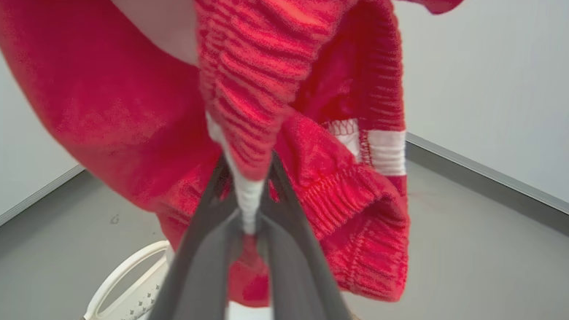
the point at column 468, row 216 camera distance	660 millimeters
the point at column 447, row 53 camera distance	543 millimeters
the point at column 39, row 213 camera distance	602 millimeters
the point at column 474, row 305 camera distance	556 millimeters
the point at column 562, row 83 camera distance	489 millimeters
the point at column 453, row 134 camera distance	618 millimeters
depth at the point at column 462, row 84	559 millimeters
